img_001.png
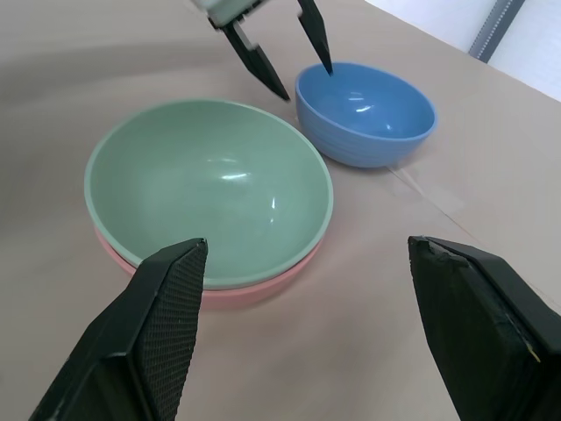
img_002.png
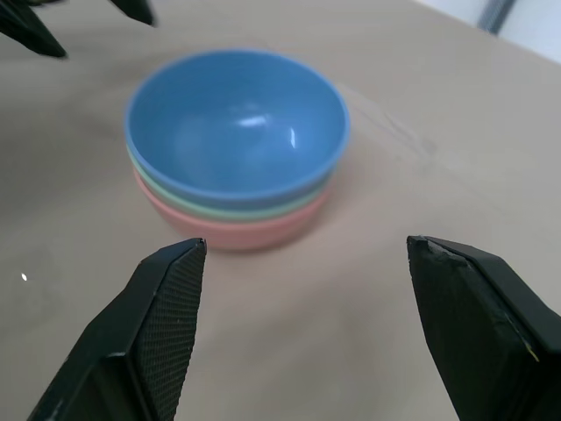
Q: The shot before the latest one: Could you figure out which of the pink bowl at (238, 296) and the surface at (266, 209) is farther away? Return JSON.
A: {"answer": "surface at (266, 209)"}
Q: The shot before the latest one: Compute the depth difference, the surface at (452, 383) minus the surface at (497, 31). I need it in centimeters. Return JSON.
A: {"answer_cm": -58.9}
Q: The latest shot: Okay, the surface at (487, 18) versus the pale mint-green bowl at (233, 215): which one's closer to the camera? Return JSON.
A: {"answer": "pale mint-green bowl at (233, 215)"}
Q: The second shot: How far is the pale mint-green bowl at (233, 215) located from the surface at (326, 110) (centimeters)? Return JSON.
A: {"answer_cm": 11.7}
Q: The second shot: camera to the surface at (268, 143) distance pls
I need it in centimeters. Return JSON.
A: {"answer_cm": 28.4}
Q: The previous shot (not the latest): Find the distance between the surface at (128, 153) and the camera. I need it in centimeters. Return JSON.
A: {"answer_cm": 22.0}
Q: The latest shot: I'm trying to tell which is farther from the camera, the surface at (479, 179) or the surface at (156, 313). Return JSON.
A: {"answer": "surface at (479, 179)"}
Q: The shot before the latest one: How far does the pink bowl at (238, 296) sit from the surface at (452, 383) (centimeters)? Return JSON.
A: {"answer_cm": 12.5}
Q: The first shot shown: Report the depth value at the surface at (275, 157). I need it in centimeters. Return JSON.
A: {"answer_cm": 25.8}
